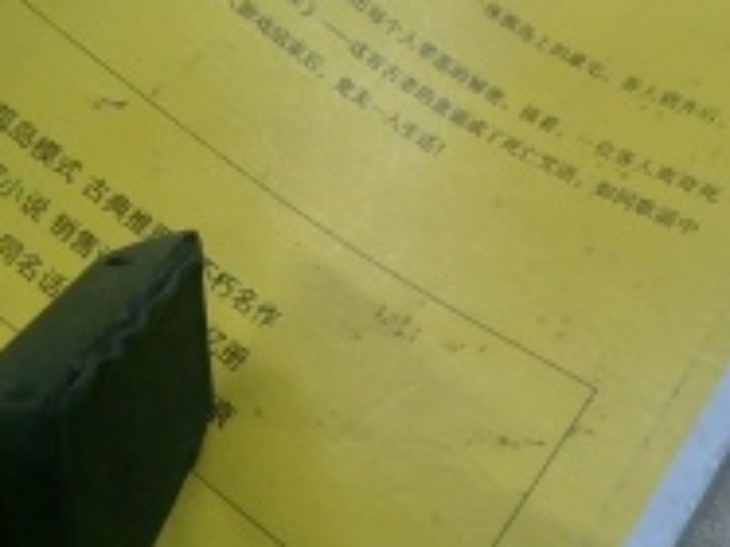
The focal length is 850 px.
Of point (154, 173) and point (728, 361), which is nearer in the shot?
point (728, 361)

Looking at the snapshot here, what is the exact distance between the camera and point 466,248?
9.6 cm

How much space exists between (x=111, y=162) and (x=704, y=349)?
0.240 feet

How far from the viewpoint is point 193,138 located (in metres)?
0.108

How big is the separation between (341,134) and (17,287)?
0.139 ft

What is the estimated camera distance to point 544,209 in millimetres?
97

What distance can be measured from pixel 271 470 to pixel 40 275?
38mm

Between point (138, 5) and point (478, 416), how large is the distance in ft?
0.233

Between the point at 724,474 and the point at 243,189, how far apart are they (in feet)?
0.221

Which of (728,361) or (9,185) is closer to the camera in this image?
(728,361)

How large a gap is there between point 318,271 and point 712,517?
0.054 metres

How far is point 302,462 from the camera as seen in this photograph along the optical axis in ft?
0.292

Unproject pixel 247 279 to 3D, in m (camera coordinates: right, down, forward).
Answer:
(-0.013, 0.001, 0.100)

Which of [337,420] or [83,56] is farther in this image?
[83,56]

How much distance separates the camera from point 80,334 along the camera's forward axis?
0.234ft

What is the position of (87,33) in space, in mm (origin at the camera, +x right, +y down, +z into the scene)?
(-36, -31, 112)

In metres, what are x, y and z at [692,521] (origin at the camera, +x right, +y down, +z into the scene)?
(0.039, 0.029, 0.098)

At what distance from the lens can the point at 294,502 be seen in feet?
0.286

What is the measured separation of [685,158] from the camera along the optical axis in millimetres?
95

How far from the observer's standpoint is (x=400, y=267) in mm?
97

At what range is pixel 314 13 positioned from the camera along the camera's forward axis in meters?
0.116
